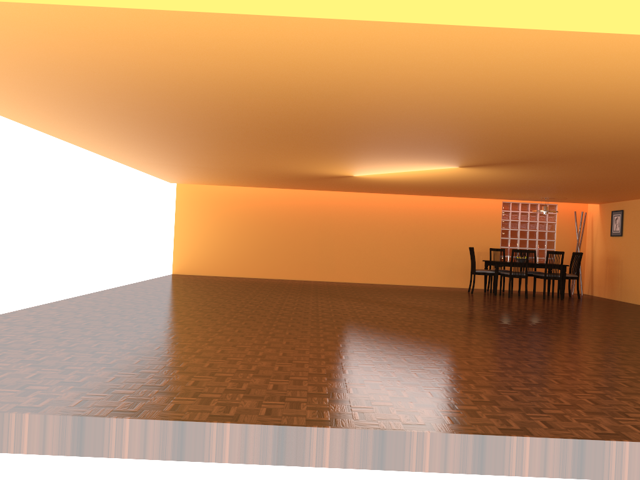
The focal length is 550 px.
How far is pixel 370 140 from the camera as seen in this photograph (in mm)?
5055

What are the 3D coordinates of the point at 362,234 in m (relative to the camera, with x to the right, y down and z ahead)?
(0.83, -0.11, 10.73)

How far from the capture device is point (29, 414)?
91.1 inches

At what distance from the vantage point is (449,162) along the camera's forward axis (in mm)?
6141

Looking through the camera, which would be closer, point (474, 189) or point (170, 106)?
point (170, 106)

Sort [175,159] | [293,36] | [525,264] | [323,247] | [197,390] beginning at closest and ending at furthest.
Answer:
1. [293,36]
2. [197,390]
3. [175,159]
4. [525,264]
5. [323,247]

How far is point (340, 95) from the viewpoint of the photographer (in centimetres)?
353

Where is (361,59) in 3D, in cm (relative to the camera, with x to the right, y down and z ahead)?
(21, -92, 282)

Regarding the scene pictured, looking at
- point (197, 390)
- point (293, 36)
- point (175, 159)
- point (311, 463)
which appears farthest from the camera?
point (175, 159)

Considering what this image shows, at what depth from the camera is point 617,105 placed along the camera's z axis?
346 cm

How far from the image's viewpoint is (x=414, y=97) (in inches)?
138

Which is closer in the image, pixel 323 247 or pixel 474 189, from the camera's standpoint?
pixel 474 189

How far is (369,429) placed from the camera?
233 centimetres

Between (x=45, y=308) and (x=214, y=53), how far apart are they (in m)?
3.66

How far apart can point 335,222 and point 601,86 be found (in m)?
7.76

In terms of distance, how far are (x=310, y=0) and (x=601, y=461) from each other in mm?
2290

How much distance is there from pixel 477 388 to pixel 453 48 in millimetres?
1817

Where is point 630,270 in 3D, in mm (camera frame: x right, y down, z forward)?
(5166, 504, 9208)

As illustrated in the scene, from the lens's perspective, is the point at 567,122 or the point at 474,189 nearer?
the point at 567,122

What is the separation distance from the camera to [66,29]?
2.60 metres

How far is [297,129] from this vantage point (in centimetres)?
468

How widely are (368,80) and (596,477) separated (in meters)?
2.28

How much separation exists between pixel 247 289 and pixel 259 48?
5948 millimetres
